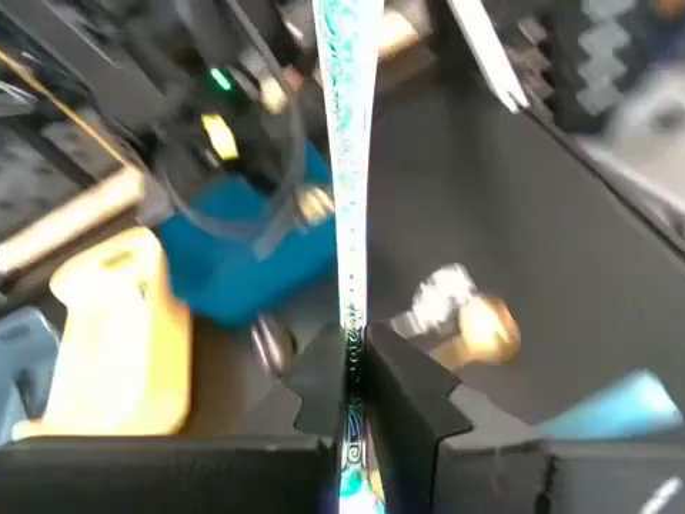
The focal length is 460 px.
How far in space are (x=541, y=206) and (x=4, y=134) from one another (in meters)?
2.964

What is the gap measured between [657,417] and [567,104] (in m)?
0.472

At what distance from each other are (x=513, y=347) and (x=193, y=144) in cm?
28.5

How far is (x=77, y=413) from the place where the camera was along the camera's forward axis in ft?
1.372

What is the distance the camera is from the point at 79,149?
8.363 ft

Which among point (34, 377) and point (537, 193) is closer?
point (537, 193)

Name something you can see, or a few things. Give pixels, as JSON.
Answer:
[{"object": "teal spoon", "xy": [347, 214]}]

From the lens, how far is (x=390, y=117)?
0.539 m

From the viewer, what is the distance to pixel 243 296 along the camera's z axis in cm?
44.0

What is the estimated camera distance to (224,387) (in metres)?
0.419

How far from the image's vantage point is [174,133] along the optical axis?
0.355 metres

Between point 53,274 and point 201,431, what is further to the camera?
point 53,274

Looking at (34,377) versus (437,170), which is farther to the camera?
(34,377)

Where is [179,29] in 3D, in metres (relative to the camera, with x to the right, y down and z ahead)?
(-0.111, -0.154, 0.306)

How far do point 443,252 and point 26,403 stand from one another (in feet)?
1.592

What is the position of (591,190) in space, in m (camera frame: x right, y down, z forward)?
(0.202, -0.054, 0.392)

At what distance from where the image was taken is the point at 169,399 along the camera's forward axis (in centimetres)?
39.2

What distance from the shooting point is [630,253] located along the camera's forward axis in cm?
35.2
